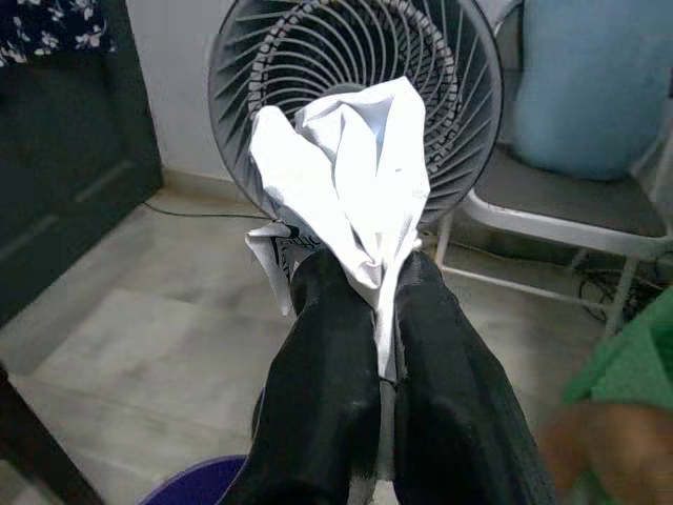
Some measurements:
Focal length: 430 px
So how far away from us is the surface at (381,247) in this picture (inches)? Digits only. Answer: 3.0
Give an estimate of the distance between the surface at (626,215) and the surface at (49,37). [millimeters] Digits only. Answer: 1241
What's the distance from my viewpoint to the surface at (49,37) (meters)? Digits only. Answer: 0.902
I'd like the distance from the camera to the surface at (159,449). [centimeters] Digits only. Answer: 80.8
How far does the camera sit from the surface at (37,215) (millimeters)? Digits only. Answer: 999
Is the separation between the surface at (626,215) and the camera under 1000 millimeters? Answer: Yep.
